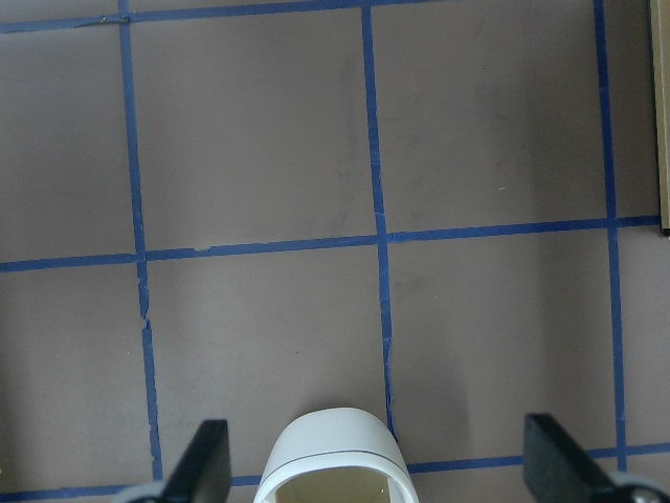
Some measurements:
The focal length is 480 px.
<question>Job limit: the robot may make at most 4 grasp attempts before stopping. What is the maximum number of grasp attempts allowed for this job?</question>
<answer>The robot may make at most 4 grasp attempts.</answer>
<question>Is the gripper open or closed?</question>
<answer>The gripper is open, with its fingers spread wide apart.</answer>
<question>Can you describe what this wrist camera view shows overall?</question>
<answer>The camera looks down on a plain grey-brown surface divided into a grid by strips of blue tape. A white, curved, hollow-looking object sits at the bottom, between two blurry dark gripper fingers. A light tan edge of something else shows at the upper right.</answer>
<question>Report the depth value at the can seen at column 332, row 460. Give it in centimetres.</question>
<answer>37.5</answer>
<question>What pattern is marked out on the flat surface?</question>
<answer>A grid of blue lines</answer>
